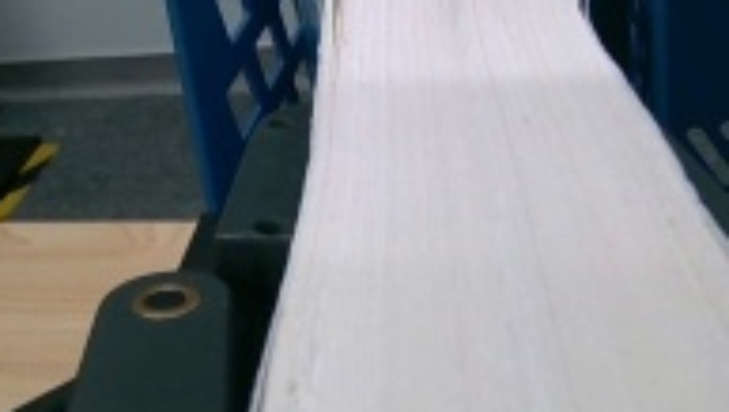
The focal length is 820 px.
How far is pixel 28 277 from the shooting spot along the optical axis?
1.550 ft

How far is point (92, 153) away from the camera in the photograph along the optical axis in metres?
1.605

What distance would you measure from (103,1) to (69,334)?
1318 mm

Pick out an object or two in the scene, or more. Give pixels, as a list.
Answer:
- book (485, 209)

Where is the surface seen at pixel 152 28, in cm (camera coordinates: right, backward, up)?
(-42.9, -163.8, 36.2)

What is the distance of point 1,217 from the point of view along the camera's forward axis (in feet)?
4.947

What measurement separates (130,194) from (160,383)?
1485 mm

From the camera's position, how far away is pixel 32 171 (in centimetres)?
159.9

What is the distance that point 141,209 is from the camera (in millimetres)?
1455

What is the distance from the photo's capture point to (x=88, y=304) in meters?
0.448

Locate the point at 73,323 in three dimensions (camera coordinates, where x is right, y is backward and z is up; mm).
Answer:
(-152, -439, -60)

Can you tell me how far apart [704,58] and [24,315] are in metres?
0.371

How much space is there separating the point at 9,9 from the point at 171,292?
177.3cm

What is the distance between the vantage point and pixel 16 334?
1.448 ft

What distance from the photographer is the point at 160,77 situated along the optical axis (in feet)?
5.611
